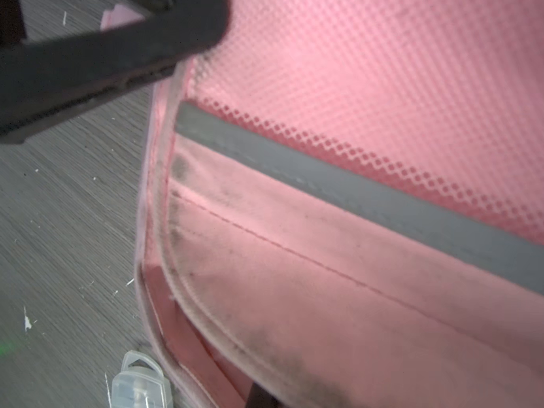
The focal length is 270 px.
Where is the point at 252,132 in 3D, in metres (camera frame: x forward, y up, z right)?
(0.073, 0.018, -0.005)

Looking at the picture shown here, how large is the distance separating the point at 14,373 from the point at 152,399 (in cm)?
18.0

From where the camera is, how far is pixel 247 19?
0.07 metres

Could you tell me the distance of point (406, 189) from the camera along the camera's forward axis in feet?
0.20

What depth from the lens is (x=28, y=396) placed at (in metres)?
0.26

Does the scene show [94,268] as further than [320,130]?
Yes

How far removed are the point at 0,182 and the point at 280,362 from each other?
1.076ft

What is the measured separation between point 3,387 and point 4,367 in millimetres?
19

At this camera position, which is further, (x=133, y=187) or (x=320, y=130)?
(x=133, y=187)

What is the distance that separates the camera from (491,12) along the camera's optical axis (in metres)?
0.05

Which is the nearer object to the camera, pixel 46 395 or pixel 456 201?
pixel 456 201

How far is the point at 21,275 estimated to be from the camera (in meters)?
0.26

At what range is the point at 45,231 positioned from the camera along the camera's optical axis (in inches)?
9.60

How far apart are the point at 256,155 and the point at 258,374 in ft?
0.18

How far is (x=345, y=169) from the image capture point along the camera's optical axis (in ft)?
0.22

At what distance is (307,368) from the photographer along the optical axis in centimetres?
8.0

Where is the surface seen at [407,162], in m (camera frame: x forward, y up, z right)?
(0.061, 0.009, 0.032)
